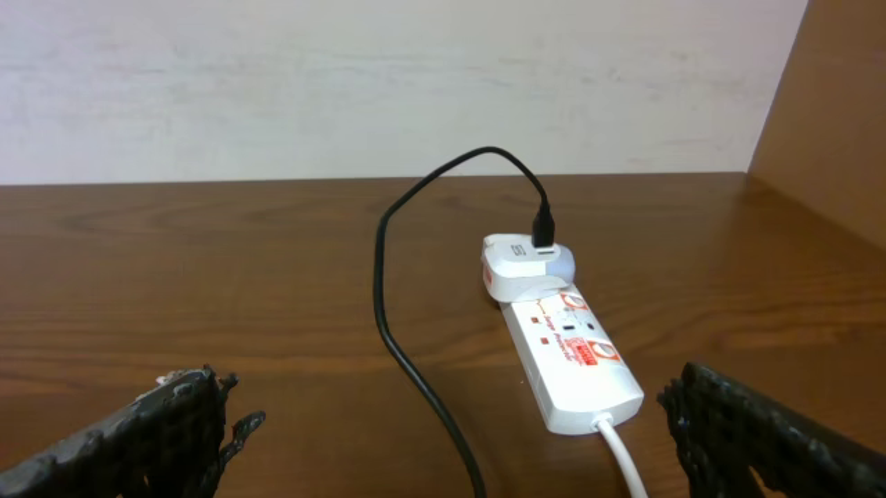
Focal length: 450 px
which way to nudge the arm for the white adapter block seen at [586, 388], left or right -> Right
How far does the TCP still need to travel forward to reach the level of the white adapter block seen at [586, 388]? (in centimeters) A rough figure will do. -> 14 centimeters
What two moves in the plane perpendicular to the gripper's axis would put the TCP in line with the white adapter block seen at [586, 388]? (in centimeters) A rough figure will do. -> Right 9 centimeters, down 12 centimeters
